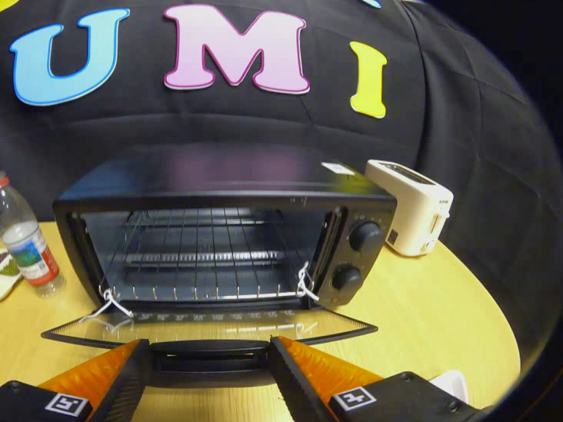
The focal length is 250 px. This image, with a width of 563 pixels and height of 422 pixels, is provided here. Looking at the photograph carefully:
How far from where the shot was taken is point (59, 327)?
19.4 cm

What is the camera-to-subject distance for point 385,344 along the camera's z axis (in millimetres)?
280

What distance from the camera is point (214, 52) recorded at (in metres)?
0.463

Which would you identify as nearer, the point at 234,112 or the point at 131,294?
the point at 131,294

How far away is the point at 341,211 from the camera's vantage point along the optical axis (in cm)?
24.9

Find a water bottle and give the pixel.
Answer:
(22, 235)

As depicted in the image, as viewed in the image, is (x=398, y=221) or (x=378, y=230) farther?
(x=398, y=221)

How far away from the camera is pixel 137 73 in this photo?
16.59 inches

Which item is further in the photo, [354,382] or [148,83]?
[148,83]

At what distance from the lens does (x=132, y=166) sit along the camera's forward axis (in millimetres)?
259

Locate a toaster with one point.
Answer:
[412,206]

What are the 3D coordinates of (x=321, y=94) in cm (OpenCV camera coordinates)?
(12.8, -35.4, 60.8)

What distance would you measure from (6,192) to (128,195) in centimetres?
20.4

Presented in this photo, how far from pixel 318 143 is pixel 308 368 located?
64.7cm

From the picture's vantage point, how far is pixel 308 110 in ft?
2.018

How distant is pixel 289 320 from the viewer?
30.1 cm

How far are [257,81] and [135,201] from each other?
49.7 cm

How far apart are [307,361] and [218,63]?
2.044 feet

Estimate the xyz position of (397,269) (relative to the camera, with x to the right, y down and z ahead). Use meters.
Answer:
(0.237, 0.120, 0.452)
